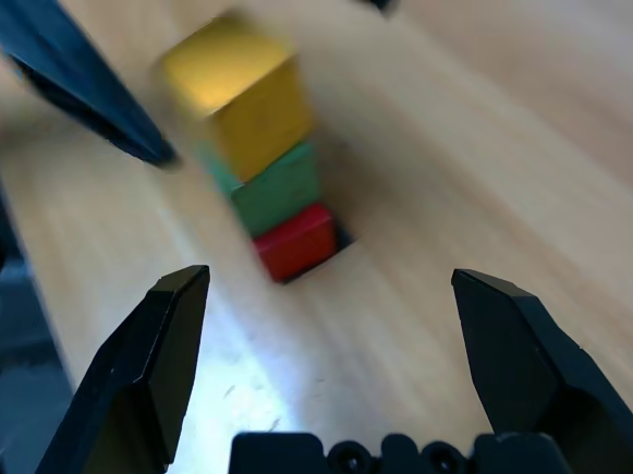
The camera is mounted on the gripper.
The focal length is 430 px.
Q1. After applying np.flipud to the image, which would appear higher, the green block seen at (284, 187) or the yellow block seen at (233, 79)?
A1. the green block

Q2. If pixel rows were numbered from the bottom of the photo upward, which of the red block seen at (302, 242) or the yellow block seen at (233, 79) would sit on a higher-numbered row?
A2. the yellow block

